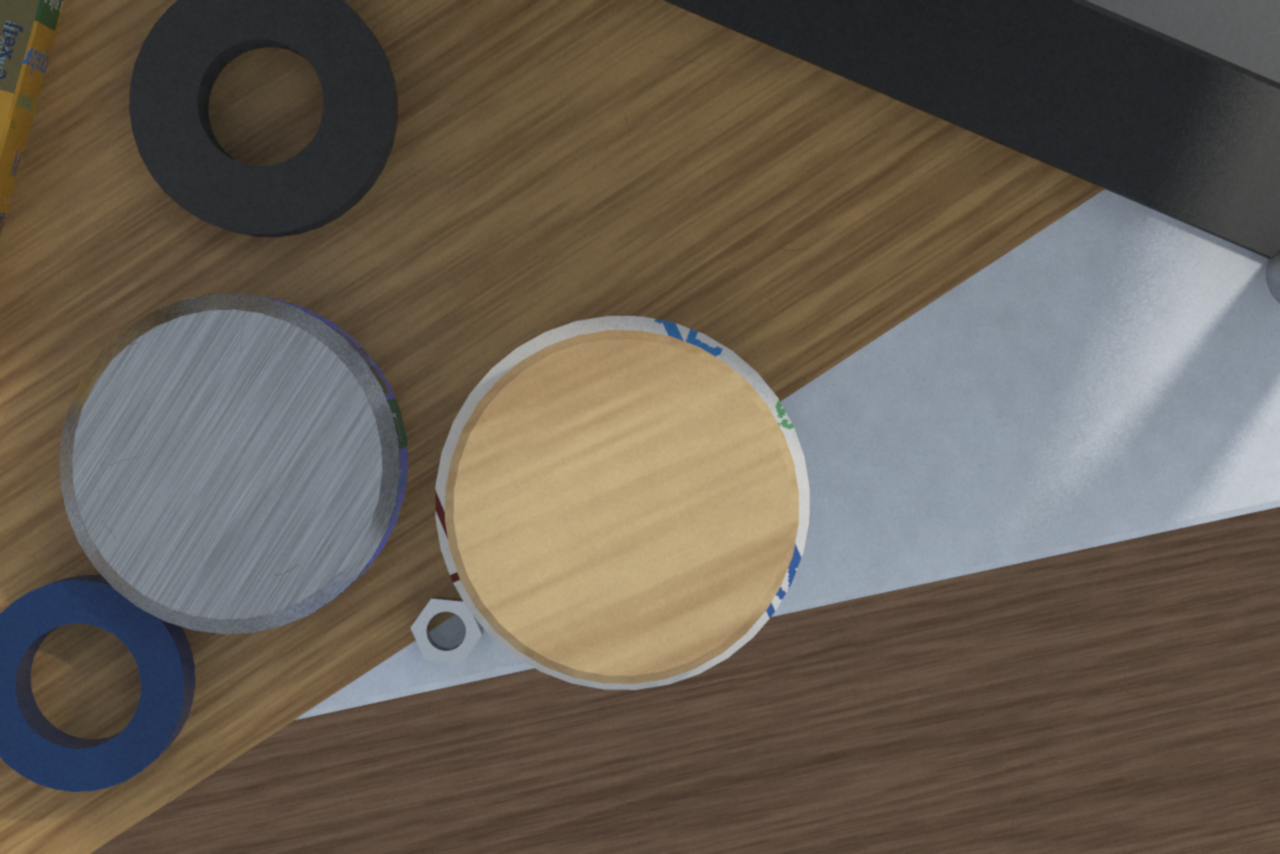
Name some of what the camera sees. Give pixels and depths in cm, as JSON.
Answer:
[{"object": "can", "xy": [233, 462], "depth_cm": 72.2}, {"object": "jar", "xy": [622, 502], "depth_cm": 62.5}]

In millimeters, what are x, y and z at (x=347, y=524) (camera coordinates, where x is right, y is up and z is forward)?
(-73, -24, 722)

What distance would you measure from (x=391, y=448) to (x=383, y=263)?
0.189 feet

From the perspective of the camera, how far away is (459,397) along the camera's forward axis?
757mm

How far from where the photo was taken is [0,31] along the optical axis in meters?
0.729

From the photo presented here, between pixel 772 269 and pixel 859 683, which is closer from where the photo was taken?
pixel 772 269

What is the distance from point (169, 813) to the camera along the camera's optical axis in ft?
4.592

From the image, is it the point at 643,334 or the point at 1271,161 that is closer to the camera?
the point at 643,334

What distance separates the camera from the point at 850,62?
749 millimetres

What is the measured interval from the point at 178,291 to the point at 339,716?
2.187 ft

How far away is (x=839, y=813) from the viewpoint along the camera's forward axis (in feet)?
4.593

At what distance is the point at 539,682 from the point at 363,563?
67.9cm

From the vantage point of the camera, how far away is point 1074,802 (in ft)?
4.593

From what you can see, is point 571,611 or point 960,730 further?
point 960,730

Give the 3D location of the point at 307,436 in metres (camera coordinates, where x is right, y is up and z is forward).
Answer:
(-0.082, -0.002, 0.722)

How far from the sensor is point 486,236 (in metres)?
0.756

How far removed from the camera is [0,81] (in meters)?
0.730

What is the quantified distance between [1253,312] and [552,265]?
18.3cm
